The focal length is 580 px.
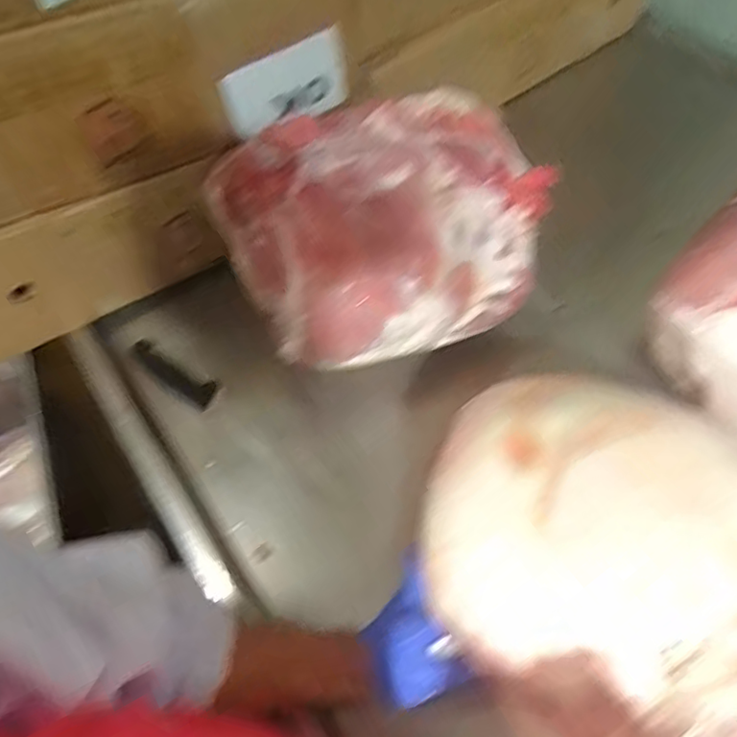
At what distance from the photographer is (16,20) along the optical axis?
1.633ft

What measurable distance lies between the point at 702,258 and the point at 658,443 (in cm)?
23.7

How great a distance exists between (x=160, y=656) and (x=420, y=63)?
2.733 feet

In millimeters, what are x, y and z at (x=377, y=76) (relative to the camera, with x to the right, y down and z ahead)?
(13, -415, 825)

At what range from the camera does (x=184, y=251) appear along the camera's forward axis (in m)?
0.766

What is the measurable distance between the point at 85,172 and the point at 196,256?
18.7cm

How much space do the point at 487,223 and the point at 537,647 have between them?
1.430 feet

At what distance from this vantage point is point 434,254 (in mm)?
609

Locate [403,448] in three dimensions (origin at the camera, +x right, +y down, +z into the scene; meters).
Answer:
(0.042, 0.096, 0.694)

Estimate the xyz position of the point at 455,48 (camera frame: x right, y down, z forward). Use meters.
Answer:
(0.132, -0.485, 0.879)

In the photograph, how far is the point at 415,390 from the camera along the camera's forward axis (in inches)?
27.74

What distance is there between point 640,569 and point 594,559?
0.088 feet

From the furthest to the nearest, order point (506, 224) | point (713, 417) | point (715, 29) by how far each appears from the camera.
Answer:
point (715, 29)
point (506, 224)
point (713, 417)

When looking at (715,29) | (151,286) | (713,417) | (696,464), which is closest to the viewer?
(696,464)

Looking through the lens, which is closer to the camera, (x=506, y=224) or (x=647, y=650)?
(x=647, y=650)

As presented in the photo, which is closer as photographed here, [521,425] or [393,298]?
[521,425]

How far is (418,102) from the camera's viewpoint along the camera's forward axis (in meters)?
0.650

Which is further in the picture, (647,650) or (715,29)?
(715,29)

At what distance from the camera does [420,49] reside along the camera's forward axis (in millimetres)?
845

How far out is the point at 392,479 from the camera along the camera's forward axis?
0.689 m

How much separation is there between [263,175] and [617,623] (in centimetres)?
50.3

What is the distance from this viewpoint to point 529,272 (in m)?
0.662

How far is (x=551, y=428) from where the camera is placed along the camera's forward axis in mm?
431
